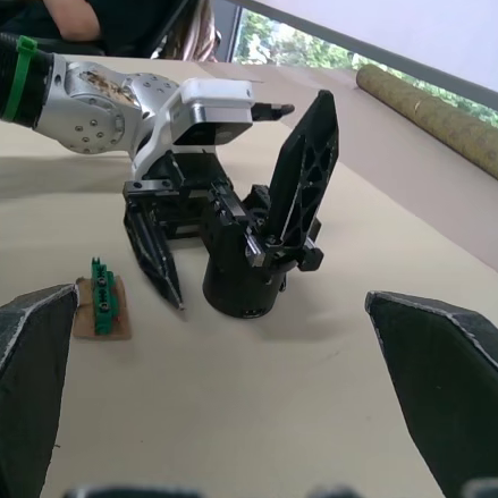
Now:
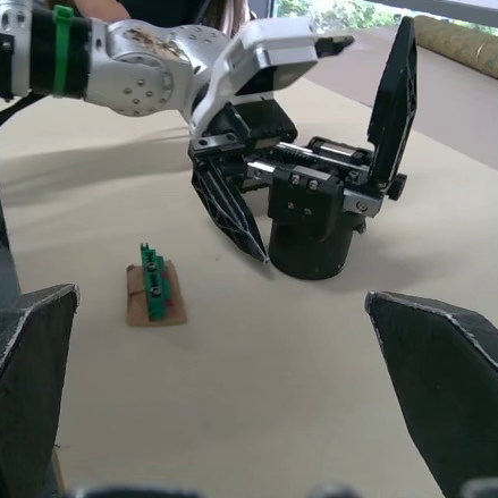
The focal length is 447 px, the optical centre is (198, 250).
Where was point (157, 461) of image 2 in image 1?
[93, 472]
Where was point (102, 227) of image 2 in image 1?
[54, 236]
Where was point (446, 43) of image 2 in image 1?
[389, 94]
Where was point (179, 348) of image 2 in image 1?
[122, 364]
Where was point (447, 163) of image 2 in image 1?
[380, 208]
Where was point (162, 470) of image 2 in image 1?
[98, 481]
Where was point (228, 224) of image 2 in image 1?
moved
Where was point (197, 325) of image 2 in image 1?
[141, 342]
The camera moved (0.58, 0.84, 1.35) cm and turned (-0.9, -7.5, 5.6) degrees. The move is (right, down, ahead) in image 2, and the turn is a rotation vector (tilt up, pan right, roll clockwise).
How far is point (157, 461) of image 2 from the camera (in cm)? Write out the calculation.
Same point in image 1: (93, 472)
Lens distortion: small
Corrected for the turn = (93, 472) rotated by (0.9, 7.5, -5.6) degrees = (175, 465)
Shift in x = 175 - 157 = 18 px
Pixels from centre = 175 - 198 = -23 px
Depth = (focal length * move right - pixels from centre * move ahead) / shift = (447 * 0.58 - (-23) * 1.35) / 18 = (259.26 - (-31.05)) / 18 = 290.31 / 18 = 16.1 cm
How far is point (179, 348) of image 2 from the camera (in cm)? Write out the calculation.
Same point in image 1: (122, 364)
Lens distortion: small
Corrected for the turn = (122, 364) rotated by (0.9, 7.5, -5.6) degrees = (192, 359)
Shift in x = 192 - 179 = 13 px
Pixels from centre = 192 - 198 = -6 px
Depth = (focal length * move right - pixels from centre * move ahead) / shift = (447 * 0.58 - (-6) * 1.35) / 13 = (259.26 - (-8.1)) / 13 = 267.36 / 13 = 20.6 cm
